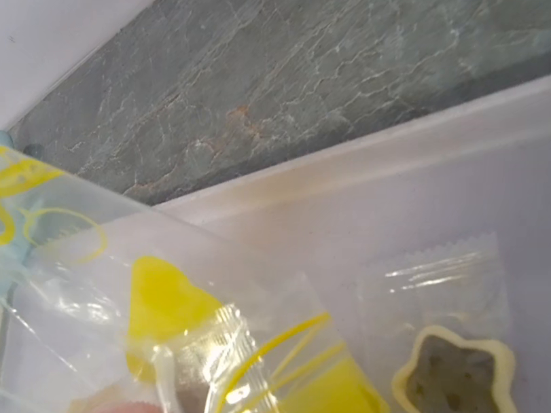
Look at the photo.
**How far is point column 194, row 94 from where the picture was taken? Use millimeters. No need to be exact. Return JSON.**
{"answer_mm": 244}

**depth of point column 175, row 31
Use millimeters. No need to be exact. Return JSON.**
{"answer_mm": 275}

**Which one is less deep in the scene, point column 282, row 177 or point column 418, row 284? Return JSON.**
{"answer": "point column 418, row 284"}

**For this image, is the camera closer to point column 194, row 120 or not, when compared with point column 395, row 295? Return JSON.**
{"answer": false}

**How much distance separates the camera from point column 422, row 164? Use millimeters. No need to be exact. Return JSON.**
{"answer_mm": 146}

